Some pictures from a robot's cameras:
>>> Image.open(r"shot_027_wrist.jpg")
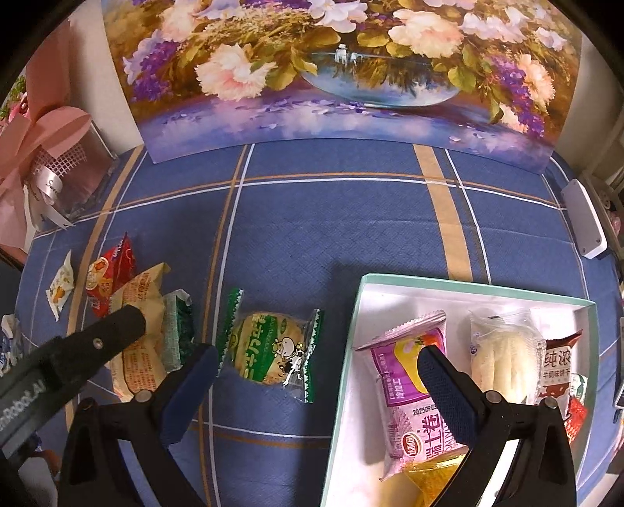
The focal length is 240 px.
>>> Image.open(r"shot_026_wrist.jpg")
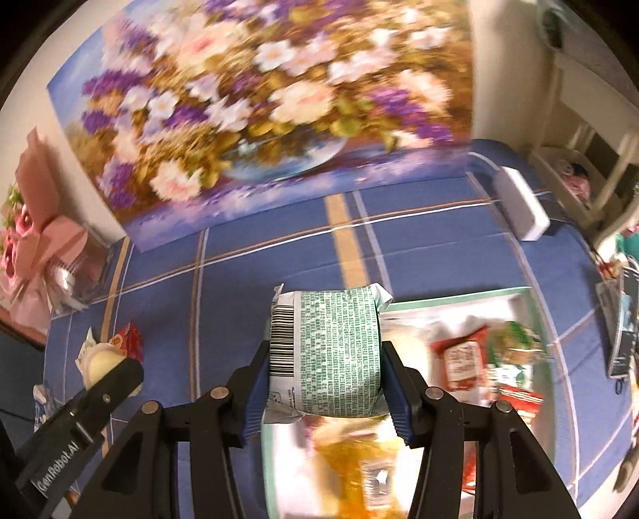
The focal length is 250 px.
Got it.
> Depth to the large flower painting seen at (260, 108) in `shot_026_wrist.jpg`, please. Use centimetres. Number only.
23.2
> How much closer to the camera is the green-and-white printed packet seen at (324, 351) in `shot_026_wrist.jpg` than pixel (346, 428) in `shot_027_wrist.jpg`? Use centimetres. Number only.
3.8
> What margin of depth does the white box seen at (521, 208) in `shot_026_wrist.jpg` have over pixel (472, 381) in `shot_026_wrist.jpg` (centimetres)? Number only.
7.9
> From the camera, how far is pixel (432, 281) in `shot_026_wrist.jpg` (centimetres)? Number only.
26.0
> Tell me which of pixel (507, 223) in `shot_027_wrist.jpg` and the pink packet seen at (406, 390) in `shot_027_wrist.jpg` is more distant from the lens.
pixel (507, 223) in `shot_027_wrist.jpg`
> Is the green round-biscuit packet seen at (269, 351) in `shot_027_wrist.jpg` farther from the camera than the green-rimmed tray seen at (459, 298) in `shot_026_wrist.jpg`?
no
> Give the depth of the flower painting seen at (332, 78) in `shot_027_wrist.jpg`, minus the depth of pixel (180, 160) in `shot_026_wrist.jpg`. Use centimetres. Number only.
-7.8
